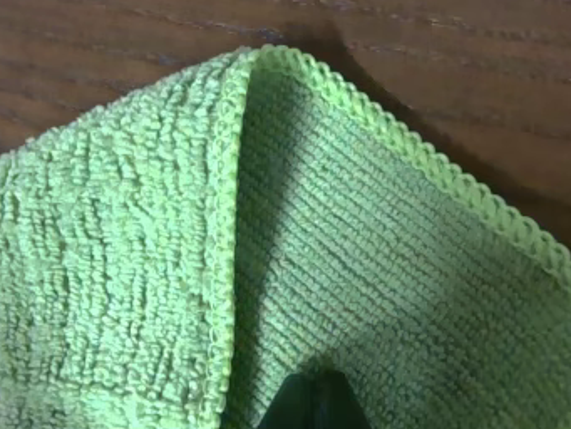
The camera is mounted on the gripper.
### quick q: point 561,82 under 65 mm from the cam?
no

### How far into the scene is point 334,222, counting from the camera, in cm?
around 10 cm

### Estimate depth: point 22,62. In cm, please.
around 12 cm

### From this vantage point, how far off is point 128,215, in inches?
around 4 in

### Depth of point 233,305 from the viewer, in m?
around 0.10 m

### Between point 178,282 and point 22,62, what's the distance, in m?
around 0.06 m

